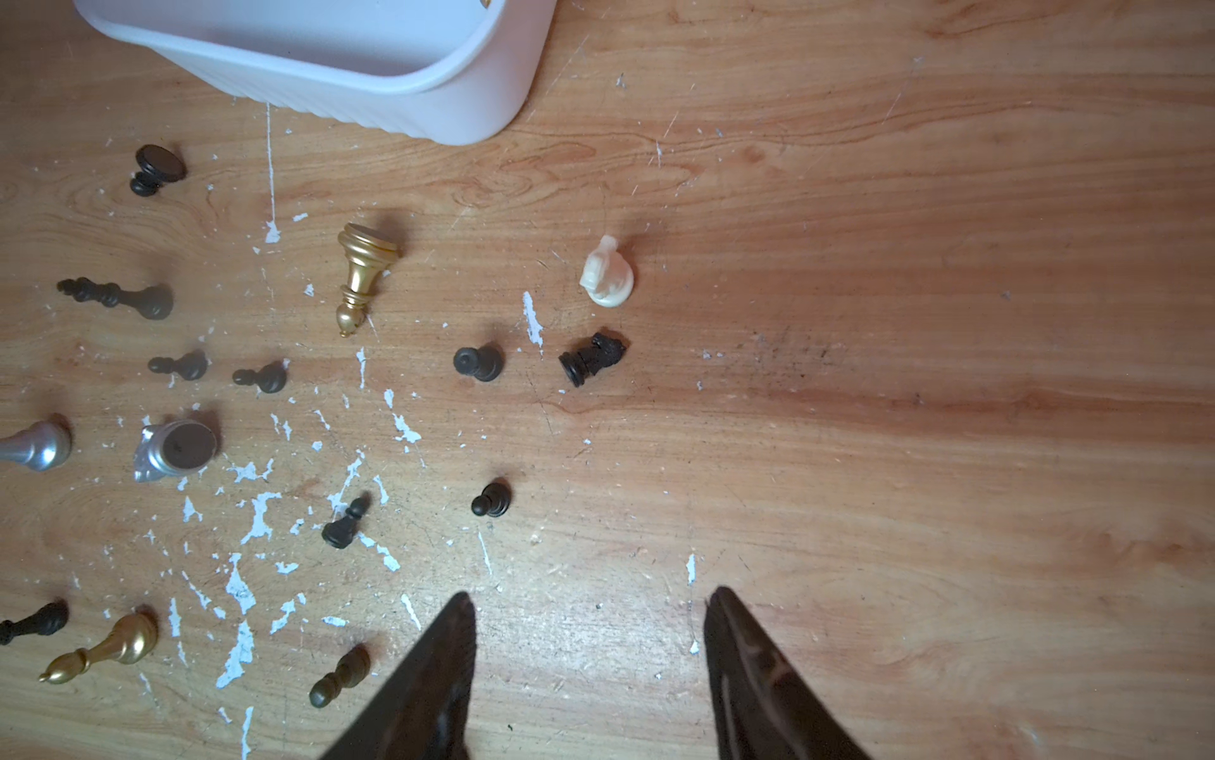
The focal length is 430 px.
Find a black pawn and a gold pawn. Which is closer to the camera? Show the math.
Black pawn: pixel (162, 167), depth ~ 26.2 cm
Gold pawn: pixel (373, 254), depth ~ 22.1 cm
Depths: 22.1 < 26.2
Closer: gold pawn
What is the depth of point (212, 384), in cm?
26.0
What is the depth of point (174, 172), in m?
0.27
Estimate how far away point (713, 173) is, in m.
0.22
